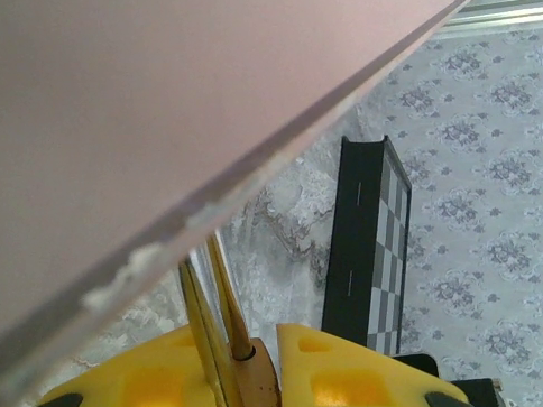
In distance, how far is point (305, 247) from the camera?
350 mm

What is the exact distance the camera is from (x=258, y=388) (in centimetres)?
8.0

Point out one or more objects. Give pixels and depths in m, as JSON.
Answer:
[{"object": "key", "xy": [261, 384], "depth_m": 0.081}]

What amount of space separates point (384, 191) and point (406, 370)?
1.170ft

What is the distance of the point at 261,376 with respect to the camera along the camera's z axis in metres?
0.082

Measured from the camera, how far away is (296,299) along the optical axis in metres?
0.340

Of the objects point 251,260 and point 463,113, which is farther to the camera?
point 463,113

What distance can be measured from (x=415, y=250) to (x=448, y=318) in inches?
3.93

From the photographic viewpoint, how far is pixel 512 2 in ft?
2.107

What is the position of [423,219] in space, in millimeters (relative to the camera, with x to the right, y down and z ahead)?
(221, 22, 655)

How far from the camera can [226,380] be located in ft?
0.237

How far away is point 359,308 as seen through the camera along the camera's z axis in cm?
38.3

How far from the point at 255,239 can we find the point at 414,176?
0.466 m

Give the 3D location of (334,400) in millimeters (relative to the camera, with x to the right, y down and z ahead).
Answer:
(10, 32, 74)

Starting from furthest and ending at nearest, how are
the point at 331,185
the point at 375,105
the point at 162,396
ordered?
the point at 375,105 > the point at 331,185 > the point at 162,396

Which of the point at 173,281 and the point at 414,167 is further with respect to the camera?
the point at 414,167

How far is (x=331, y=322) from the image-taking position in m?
0.391

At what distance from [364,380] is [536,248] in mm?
616
